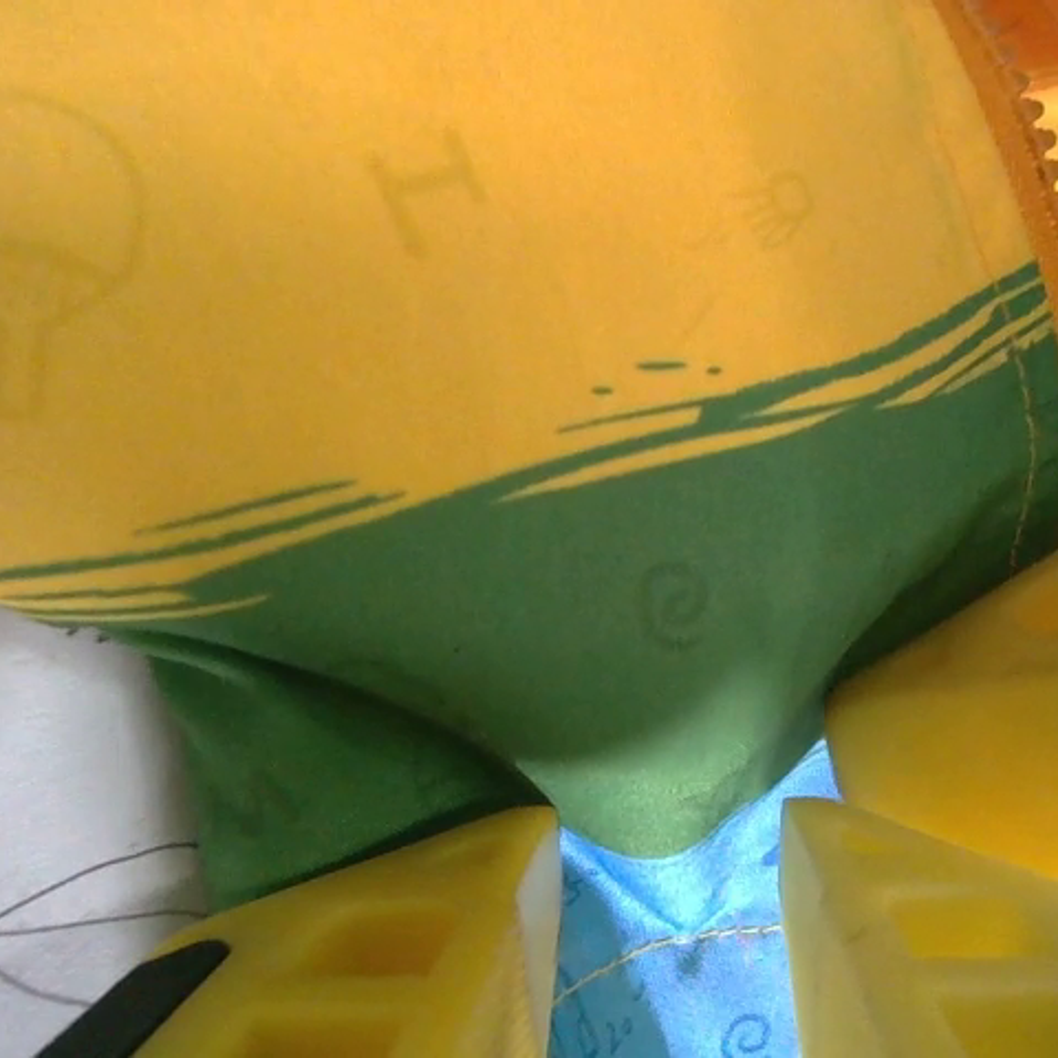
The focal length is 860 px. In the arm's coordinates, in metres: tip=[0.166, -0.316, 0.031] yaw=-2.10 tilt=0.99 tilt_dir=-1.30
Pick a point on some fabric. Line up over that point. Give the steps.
Fabric: pixel (494, 435)
Spot straight below the gripper: (672, 844)
Offset right in the image ≈ -0.032 m
Offset up in the image ≈ 0.037 m
Image right, in the arm's axes = (cos(yaw), sin(yaw)) = (cos(-2.10), sin(-2.10)) = (-0.505, -0.863)
Image up, in the arm's axes = (-sin(yaw), cos(yaw)) = (0.863, -0.505)
Move = offset right × image right + offset up × image up = -0.032 × (-0.505, -0.863) + 0.037 × (0.863, -0.505) = (0.048, 0.009) m
Goal = tip + move = (0.166, -0.316) + (0.048, 0.009) = (0.214, -0.307) m
Distance to move = √(0.048² + 0.009²) = 0.049 m
Already lined up (within 0.02 m)? 0.049 ≥ 0.02, so no
